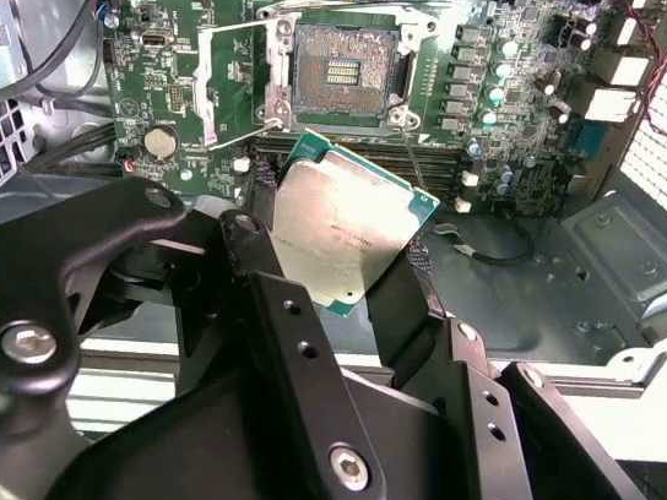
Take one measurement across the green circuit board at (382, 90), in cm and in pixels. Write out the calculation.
Real size ≈ 27.6 cm
Edge pixels: (112, 90), (564, 90)
Apparent size = 564 - 112 = 452 px
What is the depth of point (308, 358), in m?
0.08
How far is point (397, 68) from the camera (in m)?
0.28
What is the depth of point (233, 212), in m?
0.12
